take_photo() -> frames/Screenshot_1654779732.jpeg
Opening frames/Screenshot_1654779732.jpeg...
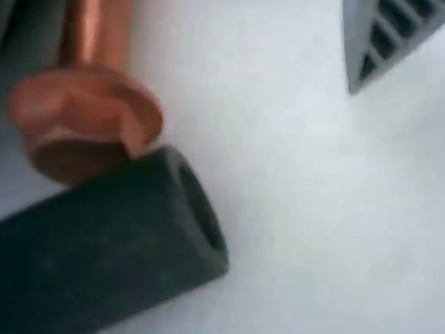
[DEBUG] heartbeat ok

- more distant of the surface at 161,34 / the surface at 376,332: the surface at 376,332
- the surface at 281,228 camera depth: 6 inches
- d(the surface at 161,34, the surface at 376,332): 6 inches
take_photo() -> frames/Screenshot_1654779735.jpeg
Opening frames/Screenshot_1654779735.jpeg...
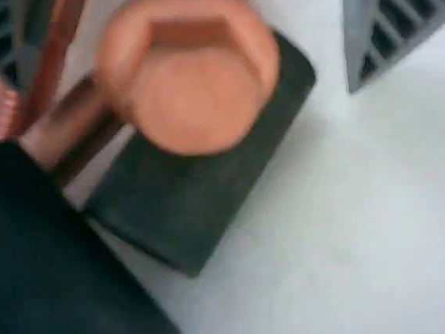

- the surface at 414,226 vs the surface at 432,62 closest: the surface at 432,62
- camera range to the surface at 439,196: 6 inches
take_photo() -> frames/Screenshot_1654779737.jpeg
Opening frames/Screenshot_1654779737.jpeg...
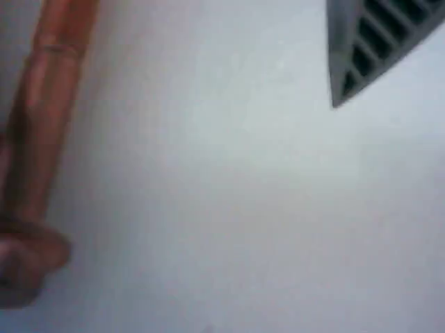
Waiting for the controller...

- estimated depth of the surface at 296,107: 5 inches
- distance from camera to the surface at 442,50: 5 inches
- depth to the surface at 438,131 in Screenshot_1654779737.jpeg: 6 inches
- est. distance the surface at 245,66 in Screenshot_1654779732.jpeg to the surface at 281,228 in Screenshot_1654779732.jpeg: 3 inches
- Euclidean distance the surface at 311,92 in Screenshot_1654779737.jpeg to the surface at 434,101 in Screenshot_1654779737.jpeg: 2 inches
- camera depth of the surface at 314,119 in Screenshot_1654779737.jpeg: 6 inches
